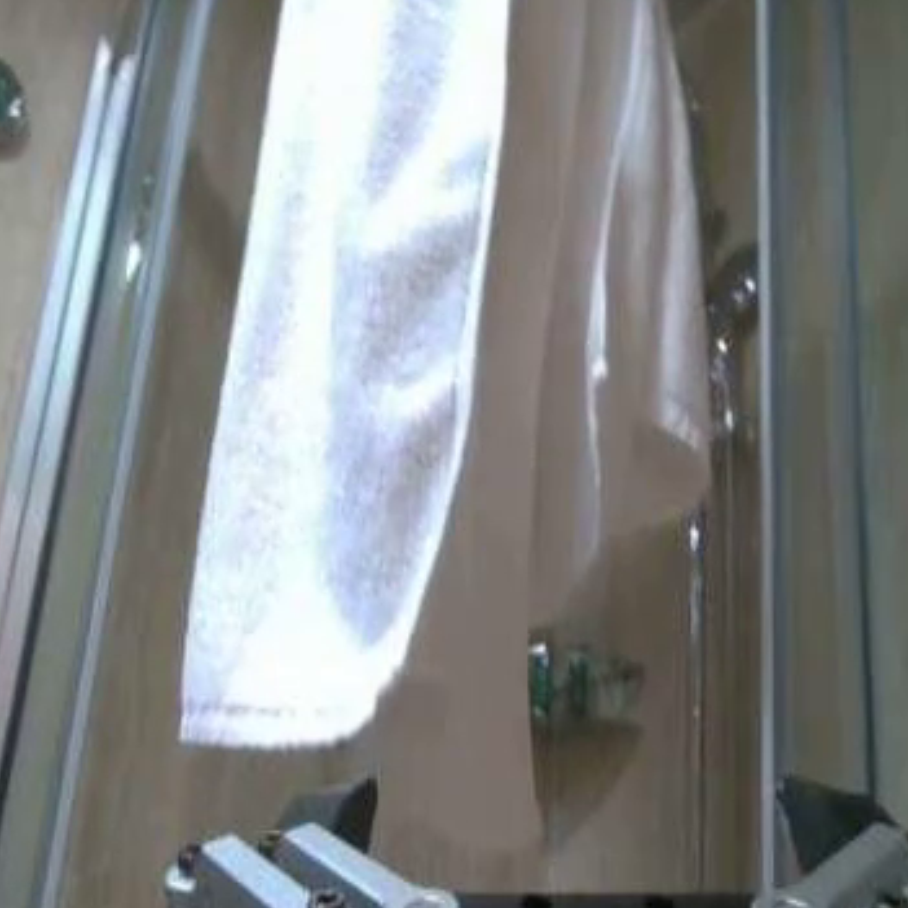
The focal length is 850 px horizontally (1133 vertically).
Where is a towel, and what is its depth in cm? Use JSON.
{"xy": [575, 433], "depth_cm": 50.5}
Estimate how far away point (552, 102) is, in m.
0.555
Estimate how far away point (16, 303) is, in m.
1.094
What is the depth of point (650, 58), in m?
0.616
